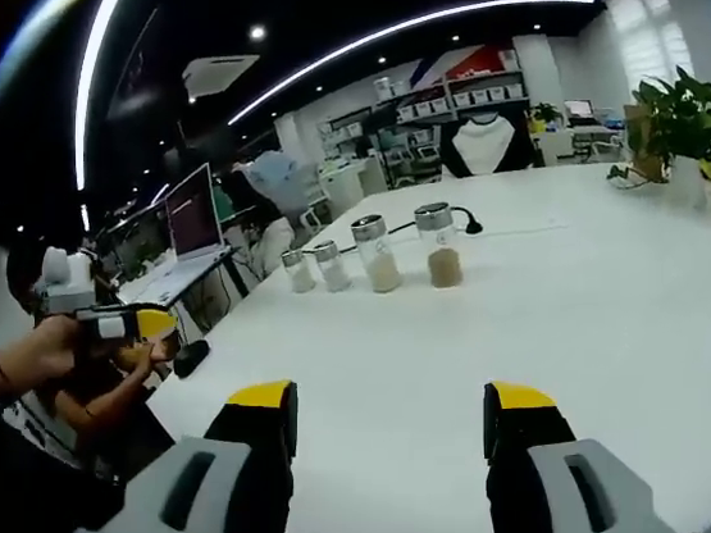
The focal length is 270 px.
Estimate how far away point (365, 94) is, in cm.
464.7
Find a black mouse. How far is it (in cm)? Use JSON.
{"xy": [192, 354], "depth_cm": 40.2}
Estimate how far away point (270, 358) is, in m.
0.38
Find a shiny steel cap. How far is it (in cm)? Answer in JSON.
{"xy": [434, 217], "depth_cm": 37.1}
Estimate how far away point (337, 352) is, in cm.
35.1
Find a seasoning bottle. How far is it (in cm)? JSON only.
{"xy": [369, 229], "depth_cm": 41.3}
